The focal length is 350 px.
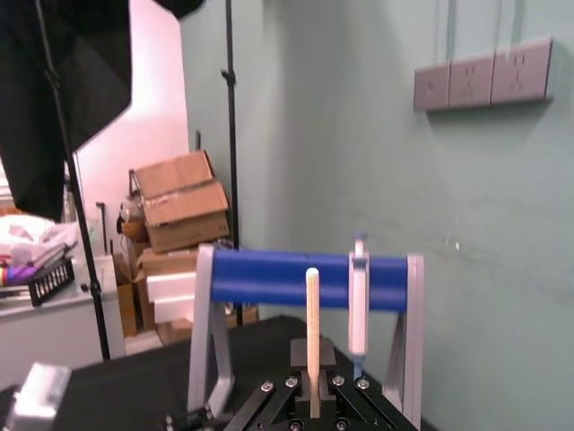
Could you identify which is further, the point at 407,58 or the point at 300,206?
the point at 300,206

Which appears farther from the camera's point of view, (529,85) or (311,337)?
(529,85)

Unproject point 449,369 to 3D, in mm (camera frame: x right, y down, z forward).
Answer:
(371, 345, 816)

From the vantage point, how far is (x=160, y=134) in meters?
2.45

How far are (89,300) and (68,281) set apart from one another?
164 millimetres

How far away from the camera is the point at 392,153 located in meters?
0.89

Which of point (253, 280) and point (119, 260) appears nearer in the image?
point (253, 280)

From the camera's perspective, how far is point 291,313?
1.48 metres

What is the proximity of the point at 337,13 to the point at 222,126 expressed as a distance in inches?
41.17

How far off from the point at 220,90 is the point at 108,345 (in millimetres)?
1356

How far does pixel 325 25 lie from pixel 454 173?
62.7cm

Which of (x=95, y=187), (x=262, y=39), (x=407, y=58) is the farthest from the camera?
(x=95, y=187)

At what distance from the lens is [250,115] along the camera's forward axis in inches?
61.99

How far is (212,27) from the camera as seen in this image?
1898 millimetres

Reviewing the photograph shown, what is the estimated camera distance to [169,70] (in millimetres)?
2411

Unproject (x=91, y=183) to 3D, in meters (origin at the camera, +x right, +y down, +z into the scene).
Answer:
(-1.309, -0.246, 2.301)

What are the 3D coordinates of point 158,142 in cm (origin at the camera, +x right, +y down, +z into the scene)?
(-92.3, -55.0, 245.7)

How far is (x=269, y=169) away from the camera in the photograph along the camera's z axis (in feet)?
4.86

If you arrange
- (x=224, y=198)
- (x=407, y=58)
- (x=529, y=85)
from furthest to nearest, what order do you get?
1. (x=224, y=198)
2. (x=407, y=58)
3. (x=529, y=85)

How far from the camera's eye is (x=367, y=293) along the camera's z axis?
433 millimetres

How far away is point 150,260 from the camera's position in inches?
65.46

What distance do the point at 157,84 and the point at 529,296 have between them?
8.023 feet

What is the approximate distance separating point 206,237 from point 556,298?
1507mm
